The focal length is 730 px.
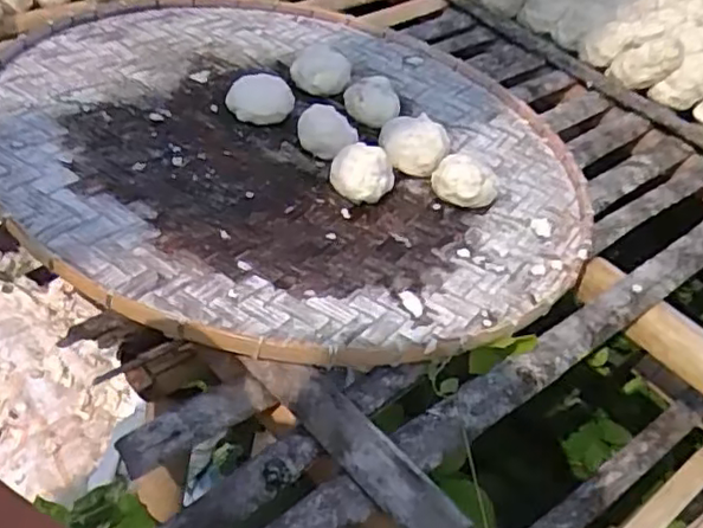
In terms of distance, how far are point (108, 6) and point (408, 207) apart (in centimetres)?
55.0

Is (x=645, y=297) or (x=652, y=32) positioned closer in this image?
(x=645, y=297)

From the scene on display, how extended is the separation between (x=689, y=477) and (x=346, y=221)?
486mm

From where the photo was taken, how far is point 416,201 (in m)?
0.875

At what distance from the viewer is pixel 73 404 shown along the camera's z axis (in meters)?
1.542

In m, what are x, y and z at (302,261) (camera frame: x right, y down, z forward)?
(-0.051, -0.003, 0.745)

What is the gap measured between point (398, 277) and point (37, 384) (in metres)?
1.139

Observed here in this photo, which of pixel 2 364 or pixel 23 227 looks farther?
pixel 2 364

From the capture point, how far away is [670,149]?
110.6 cm

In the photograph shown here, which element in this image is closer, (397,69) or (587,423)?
(397,69)

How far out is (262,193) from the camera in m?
0.819

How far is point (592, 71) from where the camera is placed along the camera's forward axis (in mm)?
1206

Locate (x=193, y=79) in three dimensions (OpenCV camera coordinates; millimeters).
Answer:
(-216, -251, 977)

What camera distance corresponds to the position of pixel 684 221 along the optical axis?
0.976m

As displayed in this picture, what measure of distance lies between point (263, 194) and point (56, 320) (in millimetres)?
1054

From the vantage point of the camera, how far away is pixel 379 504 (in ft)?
1.860

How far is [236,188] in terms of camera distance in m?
0.815

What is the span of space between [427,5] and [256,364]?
0.913 meters

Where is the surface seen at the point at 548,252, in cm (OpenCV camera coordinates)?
(21.9, -1.2, 83.1)

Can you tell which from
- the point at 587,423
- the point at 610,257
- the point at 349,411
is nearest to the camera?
the point at 349,411

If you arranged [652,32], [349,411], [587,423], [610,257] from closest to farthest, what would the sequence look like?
[349,411] < [610,257] < [652,32] < [587,423]

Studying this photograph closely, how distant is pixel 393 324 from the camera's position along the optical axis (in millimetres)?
690

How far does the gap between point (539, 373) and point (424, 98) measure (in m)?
0.470
